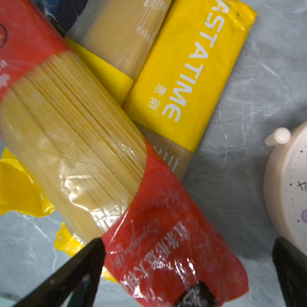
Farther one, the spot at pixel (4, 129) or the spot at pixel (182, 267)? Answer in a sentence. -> Of the two, the spot at pixel (4, 129) and the spot at pixel (182, 267), the farther is the spot at pixel (4, 129).
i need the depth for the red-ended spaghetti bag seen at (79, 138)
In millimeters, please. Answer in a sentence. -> The distance from the camera to the red-ended spaghetti bag seen at (79, 138) is 128 mm.
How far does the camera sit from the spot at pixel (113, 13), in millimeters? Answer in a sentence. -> The spot at pixel (113, 13) appears at a camera distance of 153 mm.
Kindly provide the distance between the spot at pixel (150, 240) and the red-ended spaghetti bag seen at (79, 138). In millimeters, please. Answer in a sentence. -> In the real scene, the spot at pixel (150, 240) and the red-ended spaghetti bag seen at (79, 138) are separated by 79 mm, point to point.
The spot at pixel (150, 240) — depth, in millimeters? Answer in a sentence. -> The depth at the spot at pixel (150, 240) is 116 mm.
